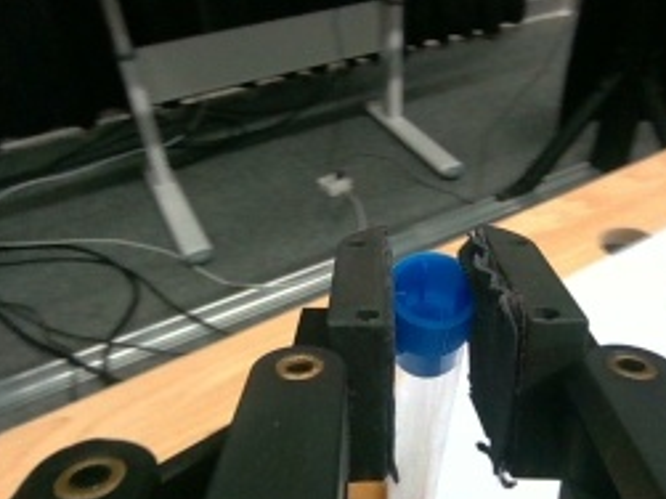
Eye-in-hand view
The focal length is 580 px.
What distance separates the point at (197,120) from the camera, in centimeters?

Depth: 191.4 centimeters.

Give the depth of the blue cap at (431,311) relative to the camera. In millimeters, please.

Looks like 91 millimeters.

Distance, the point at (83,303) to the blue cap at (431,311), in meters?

It comes to 1.382 meters.

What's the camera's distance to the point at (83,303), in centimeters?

The depth is 134.2 centimeters.

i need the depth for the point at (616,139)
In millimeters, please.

1515 millimeters.

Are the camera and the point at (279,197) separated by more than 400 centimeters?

No

